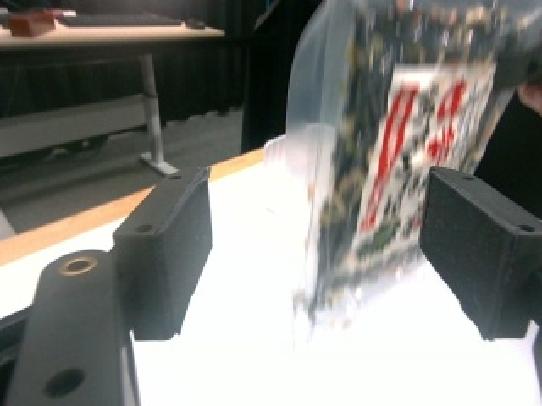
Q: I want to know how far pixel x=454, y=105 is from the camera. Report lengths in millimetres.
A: Around 194 mm.
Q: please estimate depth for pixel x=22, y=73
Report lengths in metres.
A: Around 1.733 m.
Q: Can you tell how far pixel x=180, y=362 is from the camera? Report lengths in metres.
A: Around 0.312 m.
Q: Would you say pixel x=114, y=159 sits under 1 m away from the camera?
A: No.
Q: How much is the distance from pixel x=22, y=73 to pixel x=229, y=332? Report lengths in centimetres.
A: Around 190.1 cm.
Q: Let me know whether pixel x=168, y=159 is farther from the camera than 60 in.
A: Yes.
